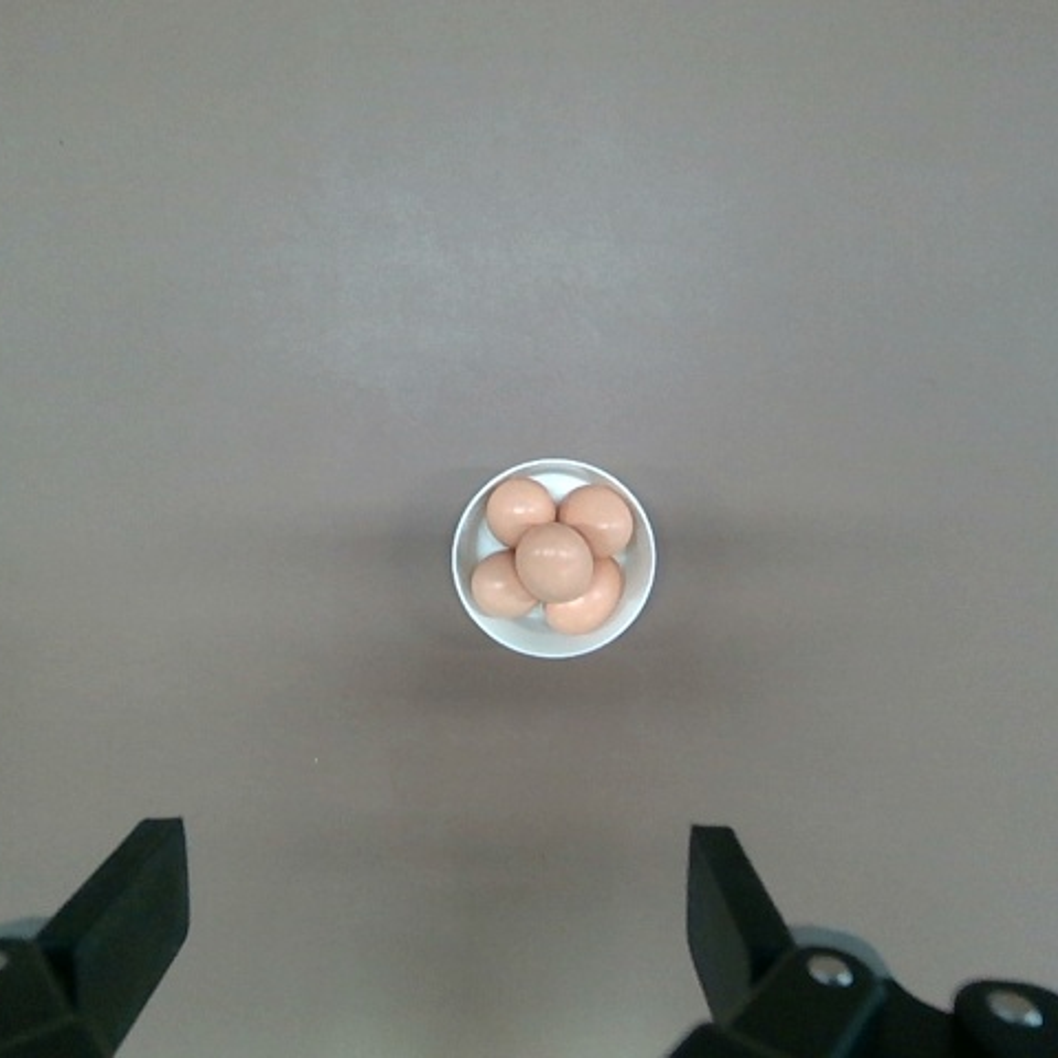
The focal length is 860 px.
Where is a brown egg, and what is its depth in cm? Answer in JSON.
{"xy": [580, 616], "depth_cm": 50.6}
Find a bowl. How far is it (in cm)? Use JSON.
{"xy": [527, 633], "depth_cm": 52.1}
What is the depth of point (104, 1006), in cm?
11.9
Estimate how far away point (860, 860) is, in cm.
58.5
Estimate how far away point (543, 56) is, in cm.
49.8
